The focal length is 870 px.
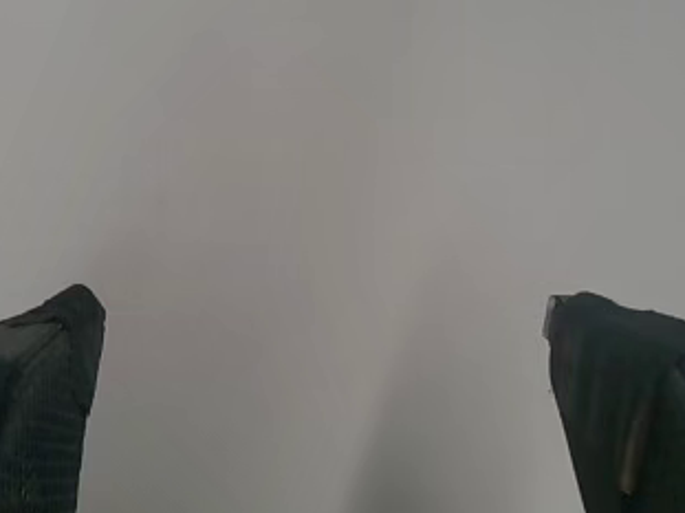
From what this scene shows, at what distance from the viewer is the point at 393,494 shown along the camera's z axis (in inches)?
5.63

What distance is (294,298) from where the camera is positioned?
158mm

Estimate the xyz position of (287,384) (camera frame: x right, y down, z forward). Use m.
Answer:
(-0.010, 0.022, 0.149)

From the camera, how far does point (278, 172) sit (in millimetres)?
172

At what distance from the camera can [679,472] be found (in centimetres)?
7.5

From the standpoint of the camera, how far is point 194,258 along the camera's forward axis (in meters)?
0.16

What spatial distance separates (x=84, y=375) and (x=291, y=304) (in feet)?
0.21

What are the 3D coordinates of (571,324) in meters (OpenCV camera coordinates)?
(0.025, 0.008, 0.099)

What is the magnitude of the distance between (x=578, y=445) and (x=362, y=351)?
0.06m

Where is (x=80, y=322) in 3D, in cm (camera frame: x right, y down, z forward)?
(-2.9, 0.7, 9.3)

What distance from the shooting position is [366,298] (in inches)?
6.31

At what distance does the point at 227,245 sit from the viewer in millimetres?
161

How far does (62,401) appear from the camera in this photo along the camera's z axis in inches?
3.26

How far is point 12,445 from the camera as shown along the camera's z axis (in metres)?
0.07
